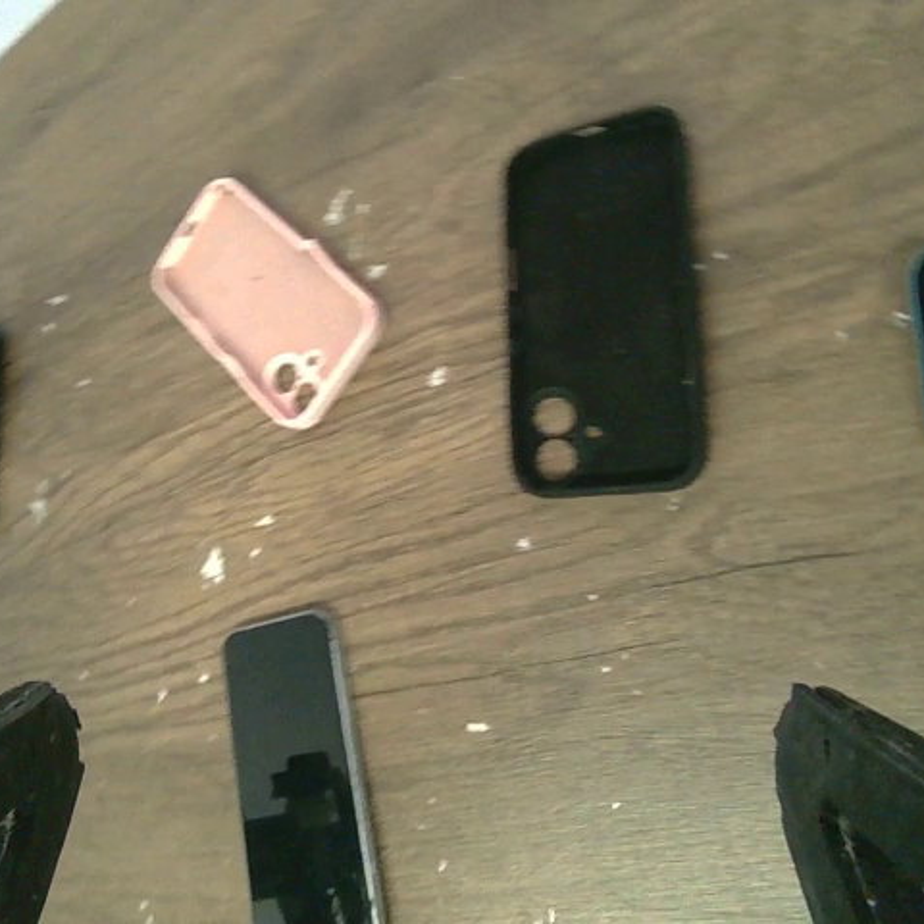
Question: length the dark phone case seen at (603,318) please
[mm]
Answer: 152mm

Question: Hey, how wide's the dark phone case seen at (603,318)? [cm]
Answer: 7.7cm

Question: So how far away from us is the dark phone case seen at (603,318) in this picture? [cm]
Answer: 29.8cm

